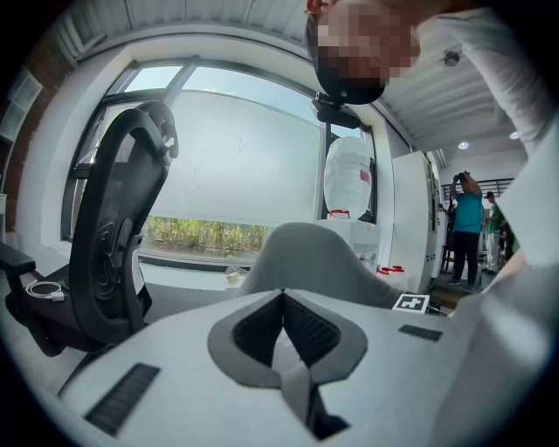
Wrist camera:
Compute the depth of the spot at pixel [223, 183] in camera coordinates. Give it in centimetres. The z-distance from the camera to the spot at pixel [223, 183] is 98.2 centimetres.
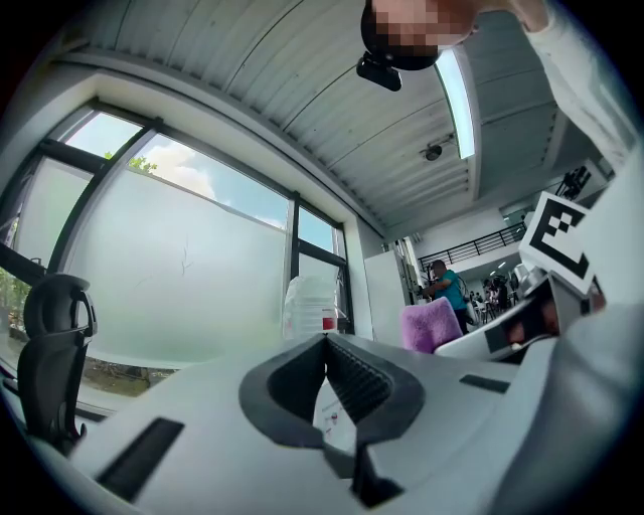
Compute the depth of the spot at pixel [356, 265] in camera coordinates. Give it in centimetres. The z-distance from the camera to the spot at pixel [356, 265] is 199.0 centimetres.
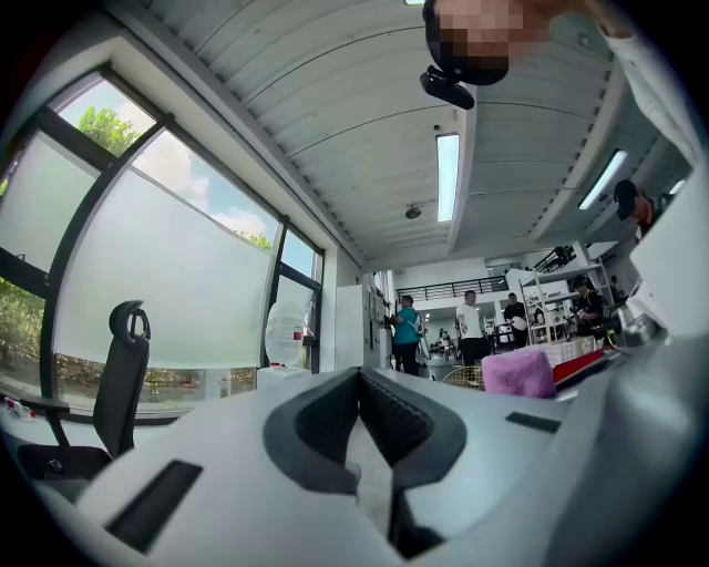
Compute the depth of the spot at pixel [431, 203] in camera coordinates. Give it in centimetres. The z-distance from the camera to the spot at pixel [431, 203] is 214.0 centimetres.
